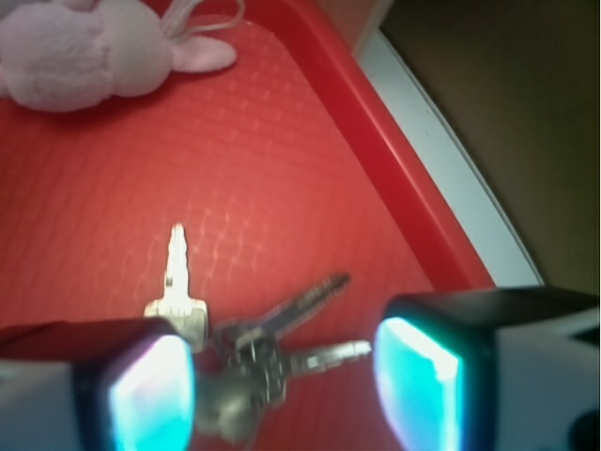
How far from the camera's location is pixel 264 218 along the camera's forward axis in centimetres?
13.3

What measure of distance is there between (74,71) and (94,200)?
0.160 feet

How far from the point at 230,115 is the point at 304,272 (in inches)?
3.04

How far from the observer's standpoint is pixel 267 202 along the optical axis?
5.28 inches

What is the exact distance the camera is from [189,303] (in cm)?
12.1

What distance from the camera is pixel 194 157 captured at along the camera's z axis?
0.435 feet

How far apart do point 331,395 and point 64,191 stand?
0.138m

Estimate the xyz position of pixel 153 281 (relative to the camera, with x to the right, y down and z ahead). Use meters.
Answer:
(-0.052, 0.020, 0.122)

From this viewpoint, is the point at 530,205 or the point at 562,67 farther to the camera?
the point at 530,205

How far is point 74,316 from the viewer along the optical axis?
4.55 inches

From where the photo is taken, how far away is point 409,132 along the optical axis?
0.508ft

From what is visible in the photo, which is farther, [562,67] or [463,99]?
[463,99]

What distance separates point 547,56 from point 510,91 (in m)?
0.021

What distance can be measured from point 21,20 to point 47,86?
0.024 m

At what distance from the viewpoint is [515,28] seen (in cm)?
11.2

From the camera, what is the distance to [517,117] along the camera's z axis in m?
0.130

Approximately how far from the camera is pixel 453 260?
0.418 feet

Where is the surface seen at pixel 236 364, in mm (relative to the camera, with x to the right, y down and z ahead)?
(-19, 51, 116)

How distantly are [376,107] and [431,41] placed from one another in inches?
2.10

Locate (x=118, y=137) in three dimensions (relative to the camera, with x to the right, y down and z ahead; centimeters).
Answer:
(-7.1, -3.9, 12.9)
